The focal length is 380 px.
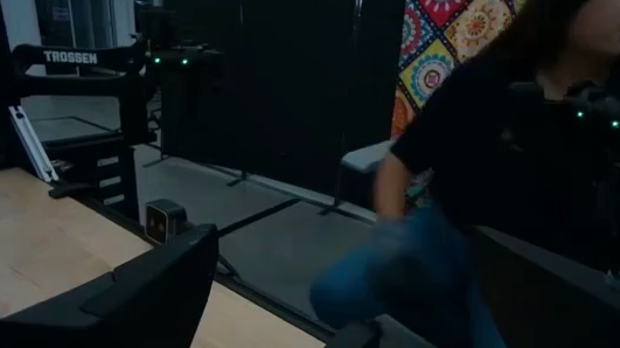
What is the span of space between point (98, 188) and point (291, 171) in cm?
219.8

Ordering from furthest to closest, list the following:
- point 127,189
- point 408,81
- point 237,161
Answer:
point 237,161, point 408,81, point 127,189

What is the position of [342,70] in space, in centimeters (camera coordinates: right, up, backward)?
(21.6, 68.2, -250.1)

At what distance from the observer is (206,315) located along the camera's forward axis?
0.350 m

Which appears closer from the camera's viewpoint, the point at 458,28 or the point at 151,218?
the point at 151,218

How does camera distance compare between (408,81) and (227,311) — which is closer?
(227,311)

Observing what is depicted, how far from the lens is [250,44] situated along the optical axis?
9.306 feet

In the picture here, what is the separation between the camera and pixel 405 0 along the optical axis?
2137mm

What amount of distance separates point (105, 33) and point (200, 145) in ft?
6.723

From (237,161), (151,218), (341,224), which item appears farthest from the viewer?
(237,161)

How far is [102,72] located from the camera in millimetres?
755

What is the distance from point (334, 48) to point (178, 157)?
6.416ft

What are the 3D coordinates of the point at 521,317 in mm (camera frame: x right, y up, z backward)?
(47, -32, -83)

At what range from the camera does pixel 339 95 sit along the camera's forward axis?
8.414 ft

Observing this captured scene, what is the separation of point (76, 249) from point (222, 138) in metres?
2.917

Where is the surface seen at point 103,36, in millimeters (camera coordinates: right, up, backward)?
(-2360, 1567, -4321)

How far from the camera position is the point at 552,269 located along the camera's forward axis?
7.5cm

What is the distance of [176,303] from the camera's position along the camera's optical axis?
0.081m

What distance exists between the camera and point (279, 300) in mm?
377

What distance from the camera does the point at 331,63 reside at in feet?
8.296

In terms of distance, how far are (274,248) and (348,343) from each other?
1.965 meters

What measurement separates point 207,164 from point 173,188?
1.825 feet
